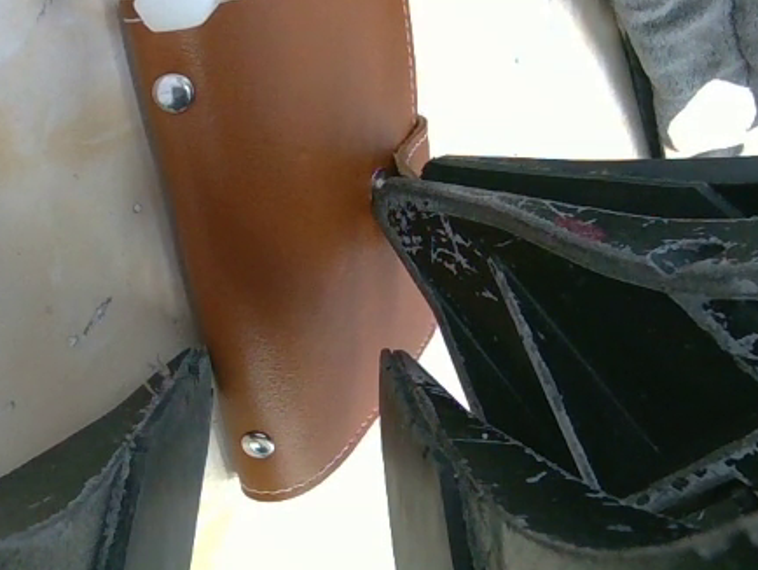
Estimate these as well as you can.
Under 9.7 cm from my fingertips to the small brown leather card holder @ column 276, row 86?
yep

